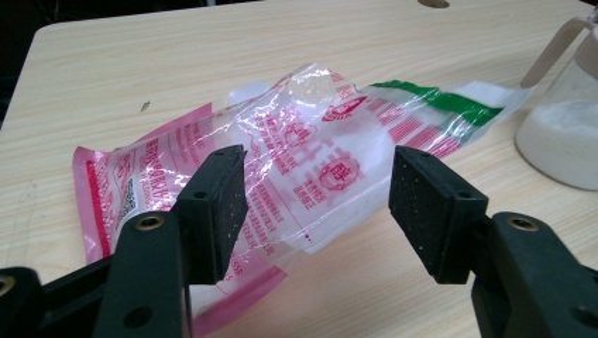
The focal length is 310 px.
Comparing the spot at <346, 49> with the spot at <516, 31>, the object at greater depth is the spot at <516, 31>.
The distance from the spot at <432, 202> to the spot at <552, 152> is 20.7 centimeters.
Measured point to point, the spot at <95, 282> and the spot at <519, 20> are 58.3 centimeters apart.
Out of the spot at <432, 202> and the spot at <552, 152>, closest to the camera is the spot at <432, 202>.
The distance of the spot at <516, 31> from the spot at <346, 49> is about 25.5 centimeters.
